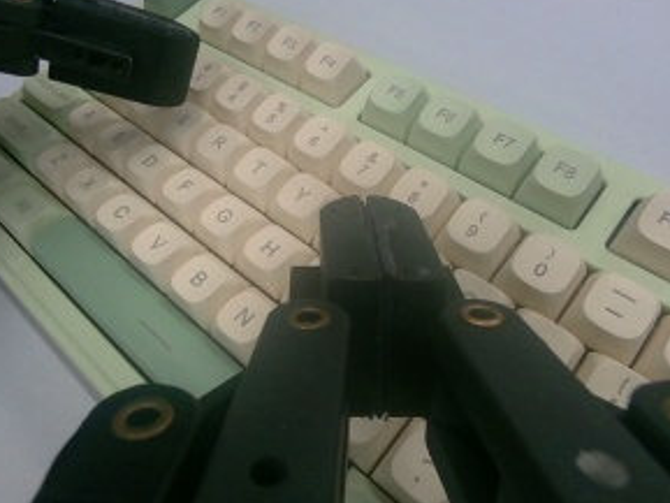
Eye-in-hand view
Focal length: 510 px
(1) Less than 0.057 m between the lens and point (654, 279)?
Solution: nope
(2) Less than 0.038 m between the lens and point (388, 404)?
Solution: nope
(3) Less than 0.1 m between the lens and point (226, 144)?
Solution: nope
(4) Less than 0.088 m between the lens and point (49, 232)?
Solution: nope
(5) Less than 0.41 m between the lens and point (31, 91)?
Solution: yep
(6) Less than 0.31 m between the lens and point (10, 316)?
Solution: yep
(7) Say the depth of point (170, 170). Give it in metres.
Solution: around 0.162 m
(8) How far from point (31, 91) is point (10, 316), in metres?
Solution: around 0.086 m
